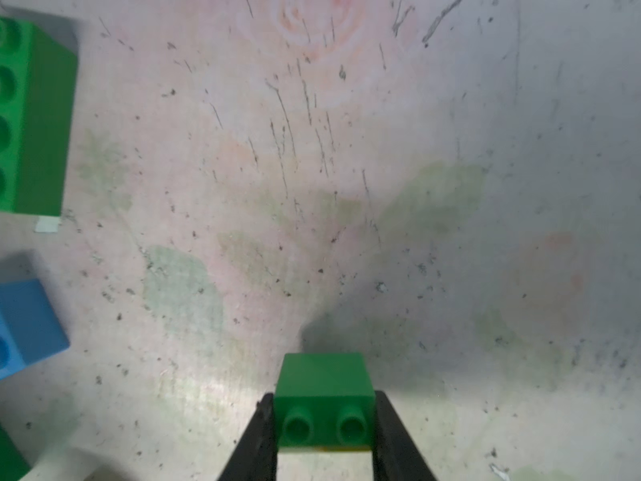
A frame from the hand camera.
How far back from the lens is the spot at pixel column 588, row 28?
About 124 mm.
Distance of the spot at pixel column 263, row 293 from camera < 90 mm?
No.
Give an estimate of the distance between the spot at pixel column 231, row 283 and the spot at pixel column 263, row 293.
About 15 mm.
How far from the camera would you say the spot at pixel column 204, row 232 is?
About 120 mm.
What is the distance between the camera and the spot at pixel column 51, row 340?
About 112 mm.
Tell me how far it is between the spot at pixel column 183, row 338 and the spot at pixel column 204, row 232.
About 46 mm.
How far away from the viewer does the spot at pixel column 231, row 283 sit?
About 121 mm.
